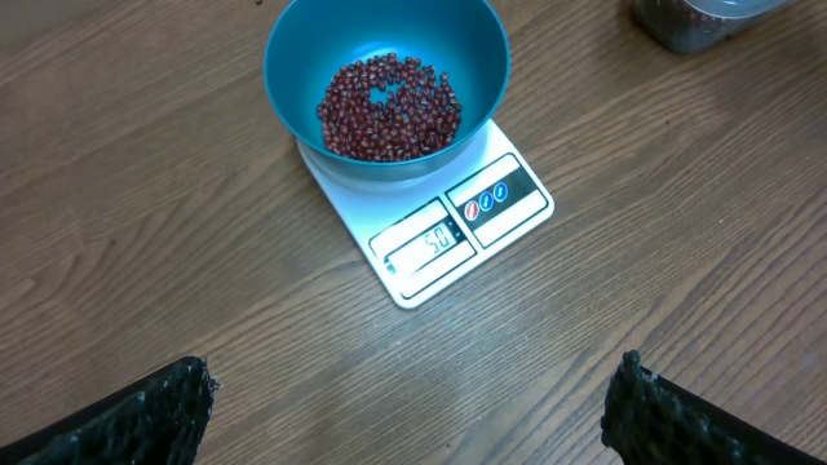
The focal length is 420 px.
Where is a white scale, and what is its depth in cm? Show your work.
Location: (432, 224)
Edges: (350, 229), (499, 130)
Size in pixels = √((499 − 350)² + (229 − 130)²) = 179 px
True size ≈ 14.9 cm
Distance = focal length × true size ÷ size in pixels = 420 × 14.9 ÷ 179 = 35.0 cm
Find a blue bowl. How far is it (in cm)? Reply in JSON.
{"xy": [331, 32], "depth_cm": 32.7}
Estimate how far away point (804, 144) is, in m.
0.370
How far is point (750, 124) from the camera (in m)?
0.377
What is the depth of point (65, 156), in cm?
37.8
